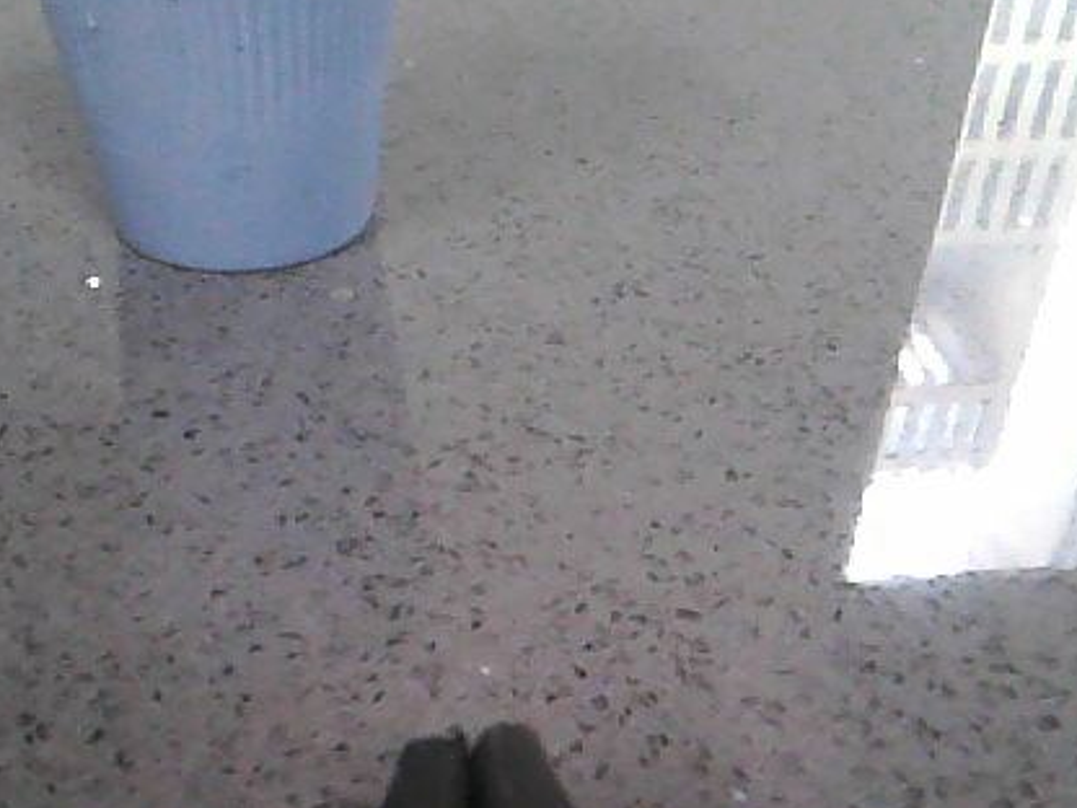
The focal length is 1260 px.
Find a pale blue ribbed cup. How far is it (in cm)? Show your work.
Pixel: (218, 58)
Edges: (71, 80), (384, 80)
Size in the image = 384 - 71 = 313 px
Physical size: about 6.1 cm
Distance from the camera = focal length * physical size / size in the image = 1260 * 6.1 / 313 = 24.6 cm
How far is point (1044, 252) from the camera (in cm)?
27.6
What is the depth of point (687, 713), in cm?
16.7
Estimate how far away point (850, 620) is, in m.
0.182
